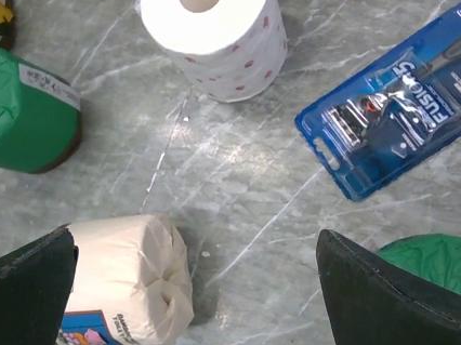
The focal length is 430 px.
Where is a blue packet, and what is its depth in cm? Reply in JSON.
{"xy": [423, 92], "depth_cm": 36.0}
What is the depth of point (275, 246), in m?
0.41
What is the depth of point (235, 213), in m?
0.42
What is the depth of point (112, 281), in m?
0.34
